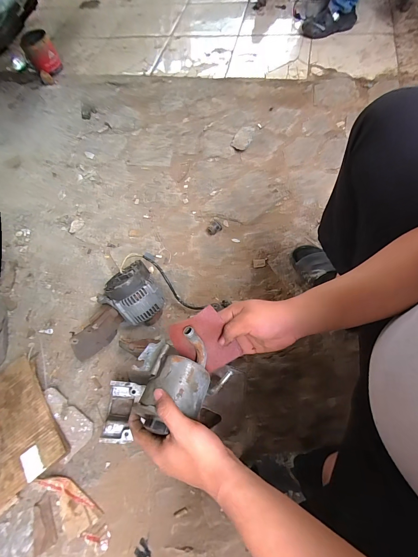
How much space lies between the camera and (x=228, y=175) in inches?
39.75

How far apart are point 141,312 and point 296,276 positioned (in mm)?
475

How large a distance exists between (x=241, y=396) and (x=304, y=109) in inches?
44.14

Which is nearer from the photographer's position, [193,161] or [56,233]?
[56,233]

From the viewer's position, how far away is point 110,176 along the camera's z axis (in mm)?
1053

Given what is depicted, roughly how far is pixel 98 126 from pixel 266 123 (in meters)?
0.728

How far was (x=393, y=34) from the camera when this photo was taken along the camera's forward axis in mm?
1118

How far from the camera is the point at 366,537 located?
1.499ft

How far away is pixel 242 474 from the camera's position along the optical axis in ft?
0.978

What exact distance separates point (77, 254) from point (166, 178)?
441 mm

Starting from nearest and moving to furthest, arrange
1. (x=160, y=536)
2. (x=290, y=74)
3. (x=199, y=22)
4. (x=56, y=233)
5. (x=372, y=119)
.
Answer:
(x=372, y=119), (x=160, y=536), (x=56, y=233), (x=290, y=74), (x=199, y=22)

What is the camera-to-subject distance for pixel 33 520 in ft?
2.041

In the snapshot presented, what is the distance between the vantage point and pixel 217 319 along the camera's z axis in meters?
0.407

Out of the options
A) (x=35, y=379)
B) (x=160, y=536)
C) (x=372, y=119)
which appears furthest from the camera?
(x=35, y=379)

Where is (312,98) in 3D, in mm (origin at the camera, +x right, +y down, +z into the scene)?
(428, -741, 1087)

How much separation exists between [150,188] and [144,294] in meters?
0.503

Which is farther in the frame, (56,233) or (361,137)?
(56,233)

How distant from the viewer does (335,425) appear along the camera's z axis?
655 millimetres

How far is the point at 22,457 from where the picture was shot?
0.635m

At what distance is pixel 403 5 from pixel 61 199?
1.611 meters

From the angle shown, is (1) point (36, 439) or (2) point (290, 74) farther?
(2) point (290, 74)

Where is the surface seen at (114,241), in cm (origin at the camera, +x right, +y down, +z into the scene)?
(-33.5, -13.0, 93.4)

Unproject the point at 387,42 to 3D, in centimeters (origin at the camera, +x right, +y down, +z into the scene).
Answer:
(75.5, -100.0, 111.6)
